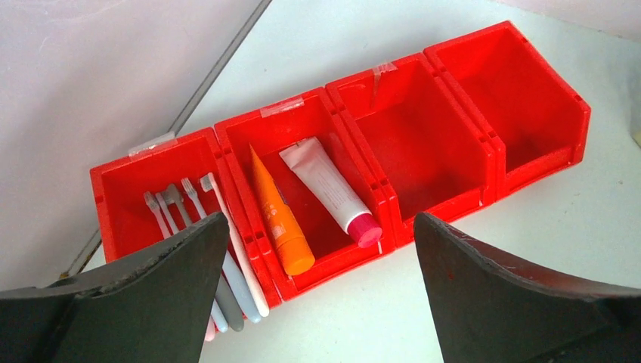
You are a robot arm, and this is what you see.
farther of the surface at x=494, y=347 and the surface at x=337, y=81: The surface at x=337, y=81
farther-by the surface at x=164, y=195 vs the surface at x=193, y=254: 24.7 centimetres
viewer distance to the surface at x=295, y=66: 45.2 centimetres
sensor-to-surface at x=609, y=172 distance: 39.3 centimetres
